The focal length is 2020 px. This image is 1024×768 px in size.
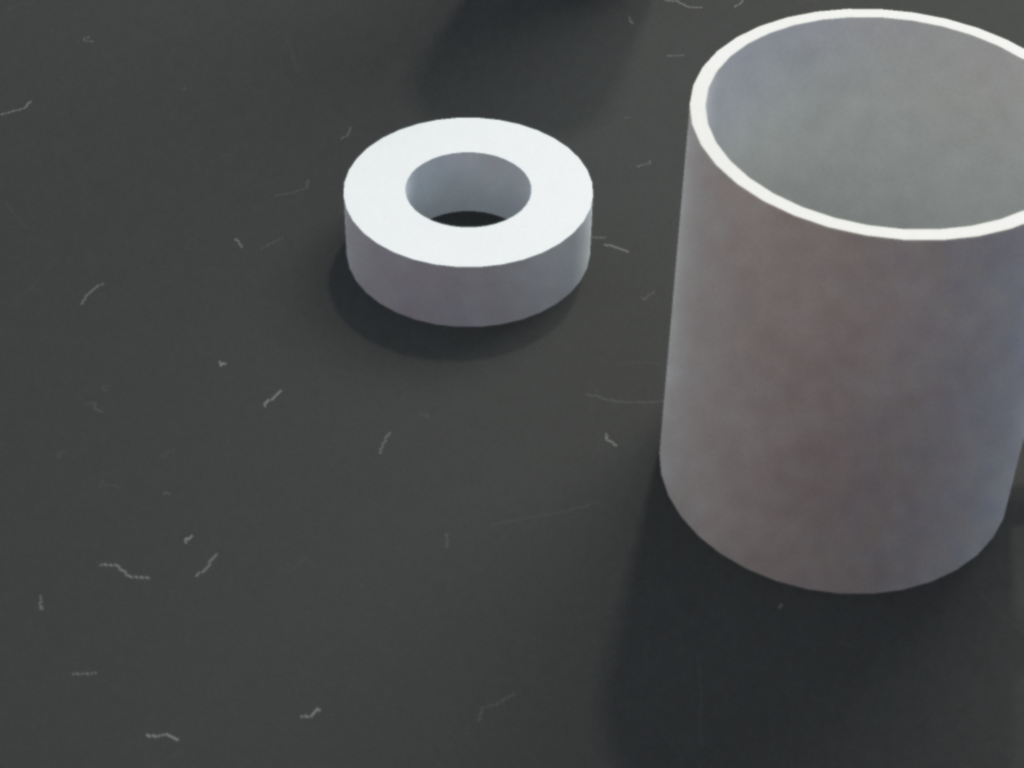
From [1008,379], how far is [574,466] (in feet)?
0.344

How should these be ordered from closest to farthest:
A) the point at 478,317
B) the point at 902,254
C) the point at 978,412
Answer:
the point at 902,254, the point at 978,412, the point at 478,317

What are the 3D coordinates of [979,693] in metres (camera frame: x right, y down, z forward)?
(0.096, 0.064, 0.415)

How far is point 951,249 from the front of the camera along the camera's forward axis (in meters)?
0.373

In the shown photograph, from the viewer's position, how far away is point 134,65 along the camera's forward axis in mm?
584

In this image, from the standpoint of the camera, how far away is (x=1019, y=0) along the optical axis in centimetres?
61.7

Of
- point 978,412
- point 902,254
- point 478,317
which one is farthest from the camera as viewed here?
point 478,317

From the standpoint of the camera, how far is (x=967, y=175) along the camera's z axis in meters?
0.443

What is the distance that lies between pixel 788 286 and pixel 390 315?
142mm

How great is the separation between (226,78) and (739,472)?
0.748ft

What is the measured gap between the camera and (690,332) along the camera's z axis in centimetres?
42.1

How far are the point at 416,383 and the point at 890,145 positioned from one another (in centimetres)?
12.4

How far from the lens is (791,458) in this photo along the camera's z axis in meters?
0.414

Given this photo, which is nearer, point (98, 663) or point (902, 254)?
point (902, 254)

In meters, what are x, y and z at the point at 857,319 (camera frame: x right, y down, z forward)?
(0.066, -0.012, 0.385)

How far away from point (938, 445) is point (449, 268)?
13.5 cm

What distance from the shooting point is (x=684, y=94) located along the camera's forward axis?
0.577 m

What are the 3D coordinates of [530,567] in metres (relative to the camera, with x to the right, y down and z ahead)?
(0.004, 0.040, 0.440)

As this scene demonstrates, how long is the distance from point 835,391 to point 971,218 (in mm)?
74

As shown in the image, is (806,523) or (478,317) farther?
(478,317)

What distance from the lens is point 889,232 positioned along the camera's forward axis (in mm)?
372

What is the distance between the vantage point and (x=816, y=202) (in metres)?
0.460
